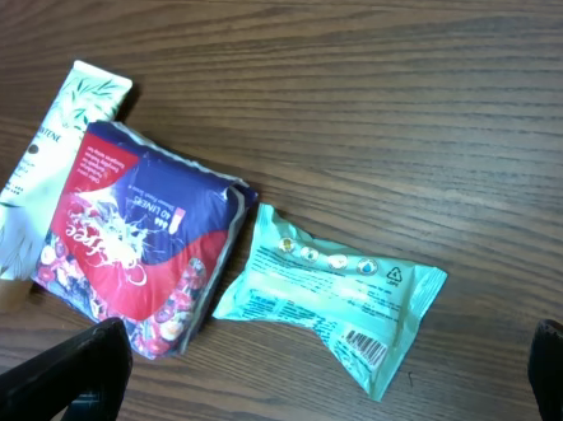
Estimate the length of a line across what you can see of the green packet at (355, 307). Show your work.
Actual size ≈ 11.4 cm
Edge pixels: (251, 253), (413, 338)
Size in the image = √((413 − 251)² + (338 − 253)²) = 183 px
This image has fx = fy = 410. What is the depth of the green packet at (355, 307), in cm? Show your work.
Depth = focal length × actual size / size in the image = 410 × 11.4 / 183 = 25.5 cm
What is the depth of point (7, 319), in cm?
36.6
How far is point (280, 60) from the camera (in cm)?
31.4
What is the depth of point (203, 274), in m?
0.261
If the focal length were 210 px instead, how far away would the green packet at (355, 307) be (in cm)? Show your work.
Depth = focal length × actual size / size in the image = 210 × 11.4 / 183 = 13.1 cm
